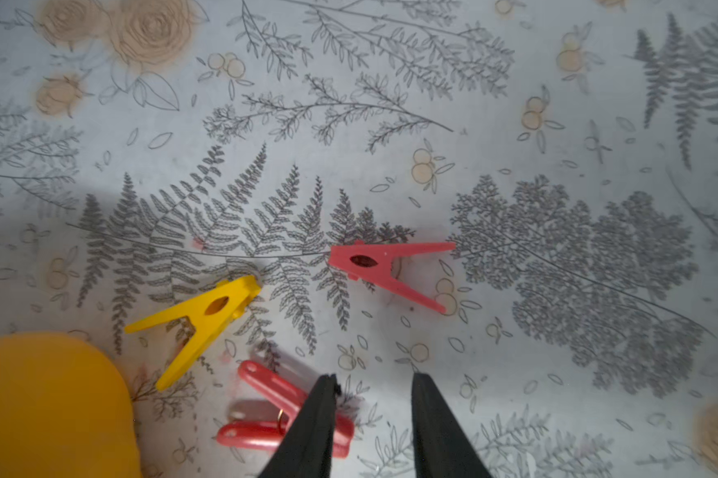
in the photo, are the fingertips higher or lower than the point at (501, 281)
Lower.
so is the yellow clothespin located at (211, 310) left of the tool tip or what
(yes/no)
Yes.
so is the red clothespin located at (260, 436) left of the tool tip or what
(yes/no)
Yes.
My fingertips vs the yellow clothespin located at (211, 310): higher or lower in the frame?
Lower.
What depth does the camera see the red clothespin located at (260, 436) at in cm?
Around 11.4 cm.
